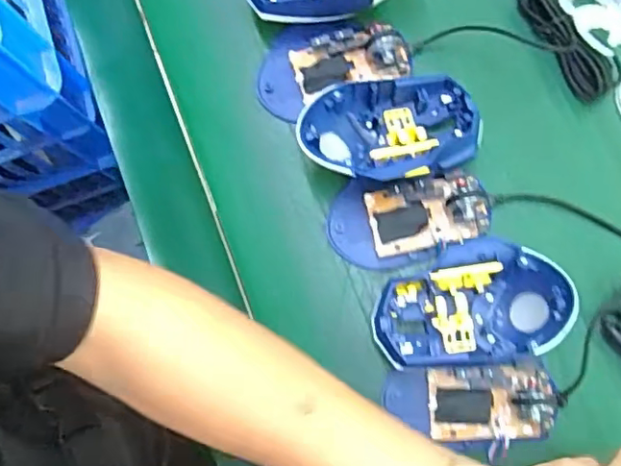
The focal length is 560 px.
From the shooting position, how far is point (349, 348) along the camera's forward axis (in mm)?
373

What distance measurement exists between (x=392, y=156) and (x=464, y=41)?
11.7 cm

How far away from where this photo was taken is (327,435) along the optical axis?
0.249 meters

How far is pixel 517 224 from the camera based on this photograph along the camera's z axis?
1.218 feet

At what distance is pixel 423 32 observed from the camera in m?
0.416

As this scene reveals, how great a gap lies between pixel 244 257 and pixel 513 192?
0.192 m

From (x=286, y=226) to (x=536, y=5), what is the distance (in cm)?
23.8

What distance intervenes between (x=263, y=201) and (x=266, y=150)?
3.8 cm

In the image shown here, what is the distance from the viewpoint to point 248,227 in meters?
0.401

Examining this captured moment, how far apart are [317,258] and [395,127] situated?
0.105m

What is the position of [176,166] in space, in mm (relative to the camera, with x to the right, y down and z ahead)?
(-92, -46, 417)

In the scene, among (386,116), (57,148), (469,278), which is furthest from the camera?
(57,148)

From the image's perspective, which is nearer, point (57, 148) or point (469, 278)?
point (469, 278)

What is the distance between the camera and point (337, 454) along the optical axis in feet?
0.802

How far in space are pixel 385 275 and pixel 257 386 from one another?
0.146 metres

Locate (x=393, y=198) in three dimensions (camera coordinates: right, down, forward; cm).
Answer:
(5.8, -2.3, 38.2)

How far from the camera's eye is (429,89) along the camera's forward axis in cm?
38.4

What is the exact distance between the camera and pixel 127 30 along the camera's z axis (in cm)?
43.8

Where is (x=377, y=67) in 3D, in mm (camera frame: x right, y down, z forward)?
(49, -117, 408)

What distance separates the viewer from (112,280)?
0.292 metres

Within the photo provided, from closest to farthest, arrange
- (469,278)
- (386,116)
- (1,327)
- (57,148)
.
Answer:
1. (1,327)
2. (469,278)
3. (386,116)
4. (57,148)

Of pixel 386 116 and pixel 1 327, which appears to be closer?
pixel 1 327
